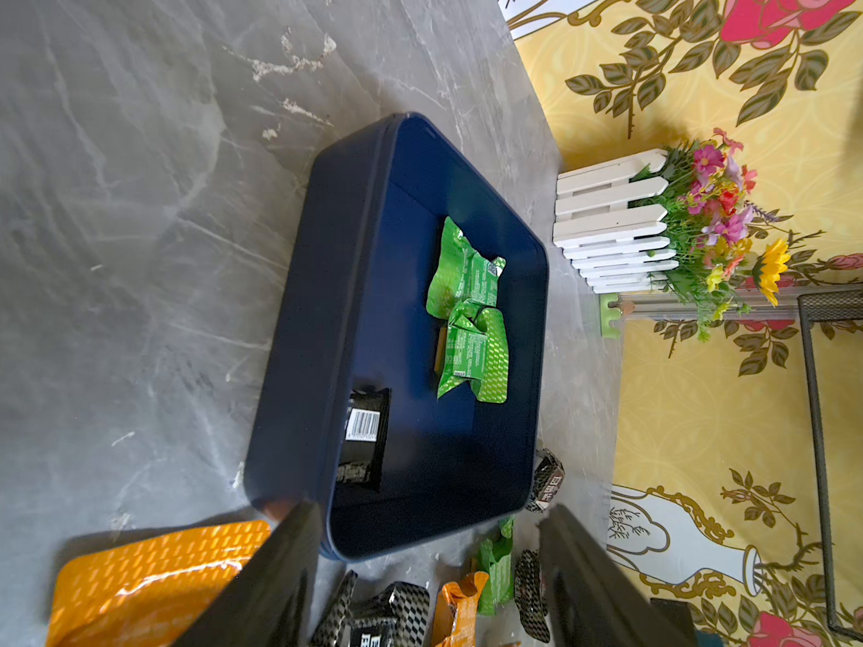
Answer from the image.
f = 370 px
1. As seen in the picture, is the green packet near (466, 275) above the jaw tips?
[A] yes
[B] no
[A] yes
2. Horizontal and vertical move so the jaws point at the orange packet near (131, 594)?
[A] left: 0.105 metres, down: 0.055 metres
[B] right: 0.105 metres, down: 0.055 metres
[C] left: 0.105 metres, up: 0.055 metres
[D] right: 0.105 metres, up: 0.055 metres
[A] left: 0.105 metres, down: 0.055 metres
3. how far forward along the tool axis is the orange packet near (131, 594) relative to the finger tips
0.013 metres.
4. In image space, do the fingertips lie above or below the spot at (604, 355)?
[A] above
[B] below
[B] below
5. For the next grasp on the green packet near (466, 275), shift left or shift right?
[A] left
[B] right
[B] right
